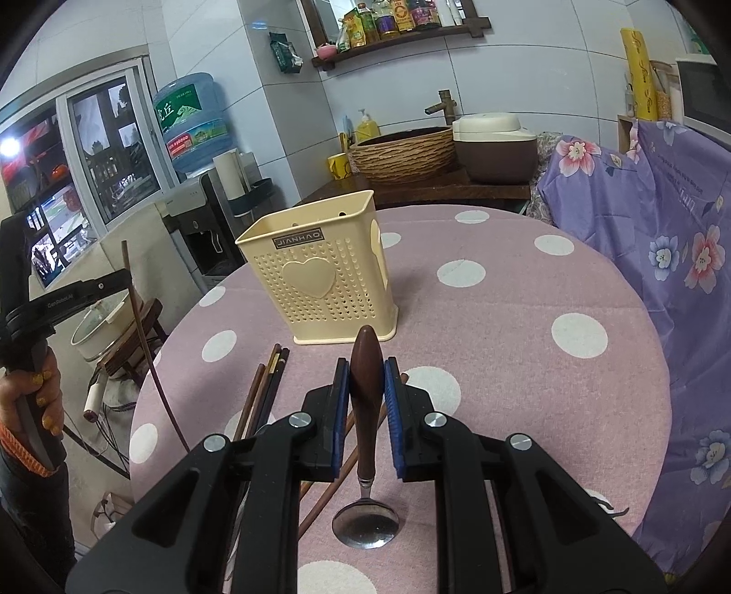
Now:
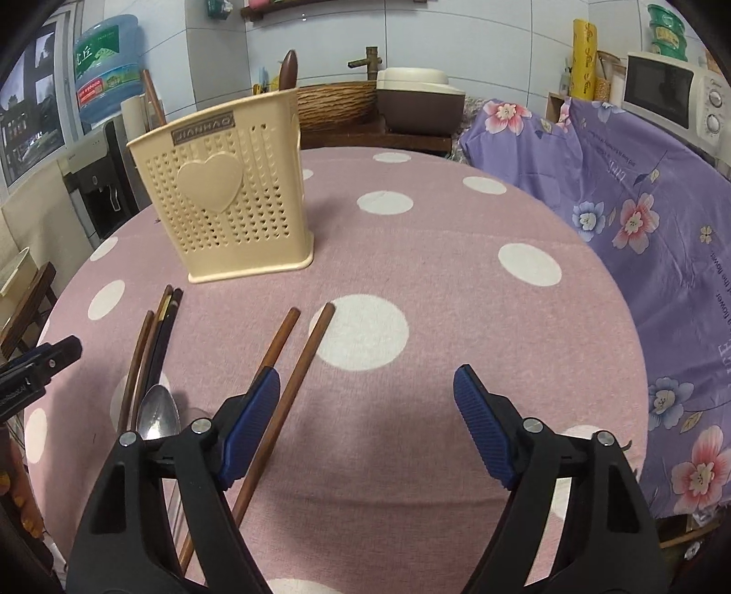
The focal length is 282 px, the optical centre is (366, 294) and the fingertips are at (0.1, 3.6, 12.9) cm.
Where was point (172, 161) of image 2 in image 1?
[276, 259]
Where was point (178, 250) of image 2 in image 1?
[285, 319]
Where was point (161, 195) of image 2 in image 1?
[269, 282]
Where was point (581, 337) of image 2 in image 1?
[609, 408]
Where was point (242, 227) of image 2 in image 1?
[337, 309]
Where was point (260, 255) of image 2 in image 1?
[352, 329]
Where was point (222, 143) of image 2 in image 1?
[316, 250]
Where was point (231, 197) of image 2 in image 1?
[327, 289]
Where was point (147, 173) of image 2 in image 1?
[256, 265]
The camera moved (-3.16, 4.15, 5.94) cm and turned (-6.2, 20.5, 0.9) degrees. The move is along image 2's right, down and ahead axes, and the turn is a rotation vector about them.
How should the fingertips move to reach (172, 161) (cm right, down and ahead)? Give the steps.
Match in image 1: (276, 259)
Lens distortion: too large to triangulate
Estimated depth ≈ 15.8 cm
Right of the camera ≈ -14.8 cm
Down from the camera ≈ -10.1 cm
Offset = (right, down, depth) - fingertips = (-14.8, -10.1, 15.8) - (0.1, 3.6, 12.9) = (-14.9, -13.7, 2.9) cm
Between the fingers? no
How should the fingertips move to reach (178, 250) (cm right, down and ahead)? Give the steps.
Match in image 1: (285, 319)
Lens distortion: too large to triangulate
Estimated depth ≈ 22.0 cm
Right of the camera ≈ -17.7 cm
Down from the camera ≈ -4.2 cm
Offset = (right, down, depth) - fingertips = (-17.7, -4.2, 22.0) - (0.1, 3.6, 12.9) = (-17.8, -7.8, 9.1) cm
Between the fingers? no
